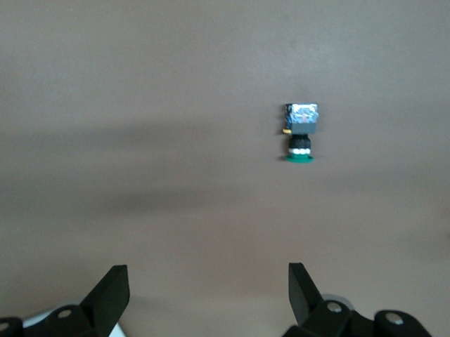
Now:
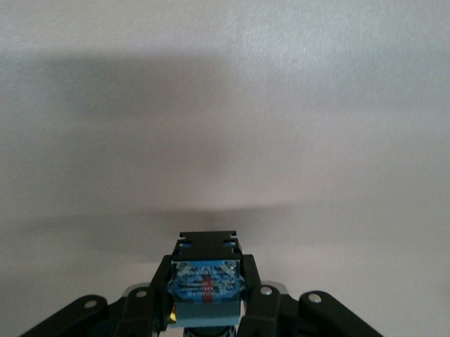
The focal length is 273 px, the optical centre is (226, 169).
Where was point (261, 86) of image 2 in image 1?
[307, 59]
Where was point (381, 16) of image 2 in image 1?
[357, 26]
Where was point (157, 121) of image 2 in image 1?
[261, 76]
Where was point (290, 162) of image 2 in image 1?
[321, 95]
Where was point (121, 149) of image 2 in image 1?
[244, 91]
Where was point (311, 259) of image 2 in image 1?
[335, 150]
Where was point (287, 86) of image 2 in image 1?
[318, 58]
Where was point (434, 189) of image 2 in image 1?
[394, 108]
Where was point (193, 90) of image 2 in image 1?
[277, 62]
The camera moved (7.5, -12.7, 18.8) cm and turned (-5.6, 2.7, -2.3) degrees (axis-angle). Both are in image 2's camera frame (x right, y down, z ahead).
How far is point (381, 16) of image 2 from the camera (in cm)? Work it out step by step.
Same point in image 1: (357, 26)
Lens distortion: small
Corrected for the turn = (357, 26) rotated by (5.6, -2.7, 2.3) degrees = (355, -1)
Parallax in x = 355 - 381 = -26 px
Pixels from centre = 355 - 226 = 129 px
Depth = (focal length * move right - pixels from centre * move ahead) / parallax = (273 * 7.5 - 129 * 18.8) / (-26) = (2047.5 - 2425.2) / (-26) = -377.7 / (-26) = 14.5 cm
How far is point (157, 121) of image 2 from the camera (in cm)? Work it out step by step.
Same point in image 1: (261, 76)
Lens distortion: small
Corrected for the turn = (261, 76) rotated by (5.6, -2.7, 2.3) degrees = (253, 47)
Parallax in x = 253 - 157 = 96 px
Pixels from centre = 253 - 226 = 27 px
Depth = (focal length * move right - pixels from centre * move ahead) / parallax = (273 * 7.5 - 27 * 18.8) / 96 = (2047.5 - 507.6) / 96 = 1539.9 / 96 = 16.0 cm
